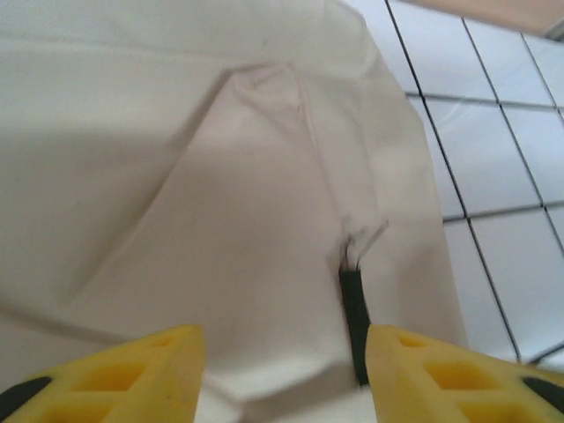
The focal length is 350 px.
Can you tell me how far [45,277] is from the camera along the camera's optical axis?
113 mm

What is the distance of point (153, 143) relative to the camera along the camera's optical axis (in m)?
0.148

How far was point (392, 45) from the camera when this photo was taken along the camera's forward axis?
275mm

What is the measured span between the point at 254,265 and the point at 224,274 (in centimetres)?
1.3

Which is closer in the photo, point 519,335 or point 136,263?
point 136,263

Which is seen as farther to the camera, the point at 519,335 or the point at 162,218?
the point at 519,335

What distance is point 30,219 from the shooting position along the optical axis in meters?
0.115

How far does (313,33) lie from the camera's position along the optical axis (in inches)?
9.45

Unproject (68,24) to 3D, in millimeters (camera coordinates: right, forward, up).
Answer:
(-101, 165, 90)

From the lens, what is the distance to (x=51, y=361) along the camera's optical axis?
0.108 metres

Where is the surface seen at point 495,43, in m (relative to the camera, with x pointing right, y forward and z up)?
(0.219, 0.350, 0.172)

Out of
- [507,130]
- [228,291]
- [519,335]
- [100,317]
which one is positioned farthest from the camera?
[507,130]

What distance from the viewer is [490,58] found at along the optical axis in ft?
1.102

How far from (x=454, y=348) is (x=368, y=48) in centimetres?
24.3

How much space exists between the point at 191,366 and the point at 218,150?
0.097 metres

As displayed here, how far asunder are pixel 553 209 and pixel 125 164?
33.5cm

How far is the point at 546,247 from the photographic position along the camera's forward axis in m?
0.273

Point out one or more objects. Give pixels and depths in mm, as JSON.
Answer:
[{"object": "short black strap stub", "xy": [354, 322], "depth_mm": 156}]
